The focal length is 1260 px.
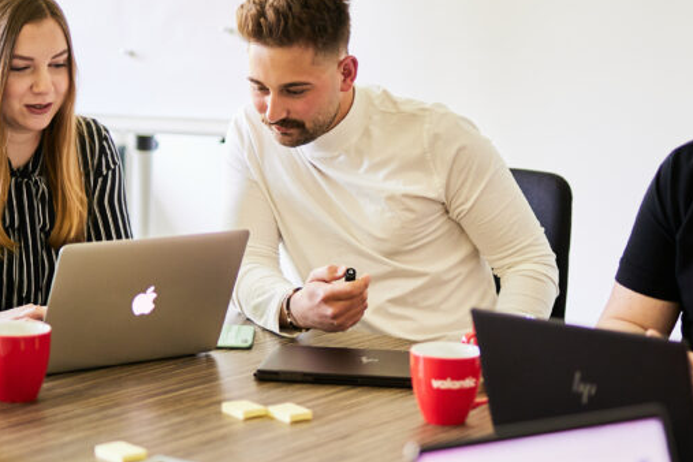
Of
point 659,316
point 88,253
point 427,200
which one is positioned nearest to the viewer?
point 88,253

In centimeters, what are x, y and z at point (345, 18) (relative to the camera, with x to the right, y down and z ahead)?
(0, -43, 257)

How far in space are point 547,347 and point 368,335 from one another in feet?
2.43

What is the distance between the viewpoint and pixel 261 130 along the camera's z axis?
8.66ft

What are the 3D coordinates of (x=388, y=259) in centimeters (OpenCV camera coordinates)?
(9, 6, 260)

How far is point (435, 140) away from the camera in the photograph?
2588mm

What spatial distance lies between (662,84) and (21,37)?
1.90m

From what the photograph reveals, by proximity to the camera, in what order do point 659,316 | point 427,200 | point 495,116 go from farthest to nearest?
point 495,116, point 427,200, point 659,316

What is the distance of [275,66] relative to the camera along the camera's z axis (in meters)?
2.49

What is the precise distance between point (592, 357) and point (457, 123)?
1249 millimetres

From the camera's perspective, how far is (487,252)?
2.59 m

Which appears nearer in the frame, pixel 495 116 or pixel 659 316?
pixel 659 316

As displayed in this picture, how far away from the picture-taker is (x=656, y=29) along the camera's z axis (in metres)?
3.58

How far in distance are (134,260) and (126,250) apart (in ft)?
0.07

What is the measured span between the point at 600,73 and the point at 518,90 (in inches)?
11.0

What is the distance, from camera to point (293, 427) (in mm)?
1628

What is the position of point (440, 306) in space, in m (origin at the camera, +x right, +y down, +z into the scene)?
(0.20, 0.16, 2.62)

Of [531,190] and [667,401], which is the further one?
[531,190]

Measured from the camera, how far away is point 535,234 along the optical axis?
2531 mm

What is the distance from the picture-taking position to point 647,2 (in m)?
3.59

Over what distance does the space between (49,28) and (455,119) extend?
83 cm

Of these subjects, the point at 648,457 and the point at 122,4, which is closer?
the point at 648,457

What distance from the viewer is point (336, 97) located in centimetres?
255
